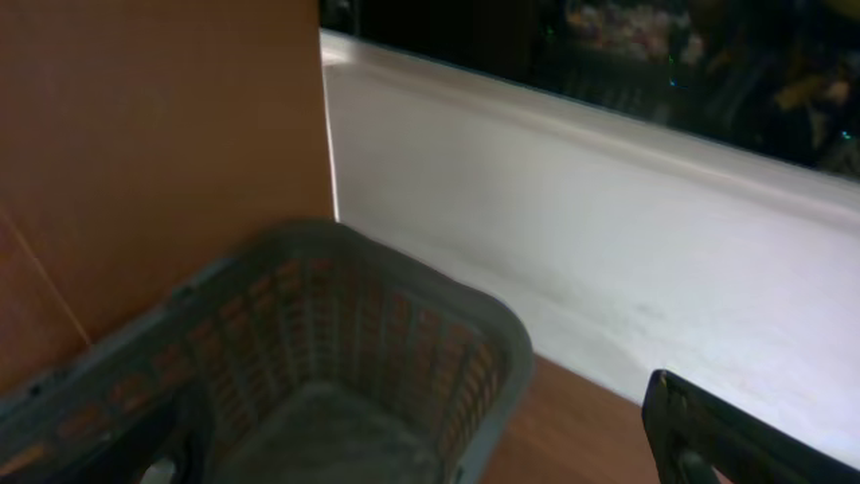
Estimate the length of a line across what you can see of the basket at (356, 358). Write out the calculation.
Real size ≈ 36.3 cm
Opposite edges: (92, 351), (531, 351)
Size in pixels = 531 − 92 = 439 px
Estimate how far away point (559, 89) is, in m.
0.669
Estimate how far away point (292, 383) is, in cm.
57.4
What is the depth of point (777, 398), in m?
0.550
